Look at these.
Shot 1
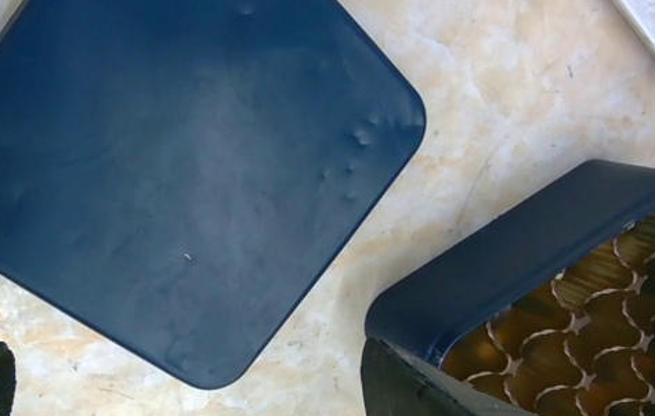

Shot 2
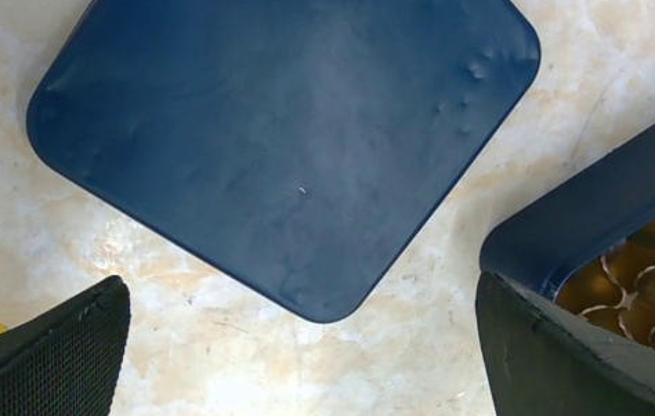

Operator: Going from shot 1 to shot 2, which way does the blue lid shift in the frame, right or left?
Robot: right
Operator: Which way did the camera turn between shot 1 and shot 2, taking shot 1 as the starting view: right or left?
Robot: left
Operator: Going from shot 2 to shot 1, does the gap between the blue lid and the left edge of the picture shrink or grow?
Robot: shrink
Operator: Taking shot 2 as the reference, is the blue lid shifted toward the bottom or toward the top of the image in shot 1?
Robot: toward the bottom
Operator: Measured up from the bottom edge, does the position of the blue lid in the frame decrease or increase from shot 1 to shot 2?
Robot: increase
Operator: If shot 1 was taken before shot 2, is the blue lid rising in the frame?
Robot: yes
